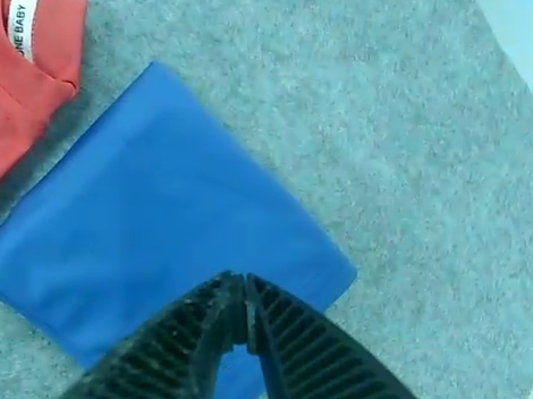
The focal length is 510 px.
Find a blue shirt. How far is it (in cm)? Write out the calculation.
Pixel: (158, 228)
Edges: (70, 354), (259, 166)
Size in the image = sqrt((259 - 70)**2 + (354 - 166)**2) = 267 px
Physical size ~ 14.0 cm
Distance from the camera = focal length * physical size / size in the image = 510 * 14.0 / 267 = 26.7 cm
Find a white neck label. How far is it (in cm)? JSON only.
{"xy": [24, 14], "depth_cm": 23.2}
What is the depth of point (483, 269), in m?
0.424
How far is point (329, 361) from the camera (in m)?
0.101
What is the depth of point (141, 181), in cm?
26.4
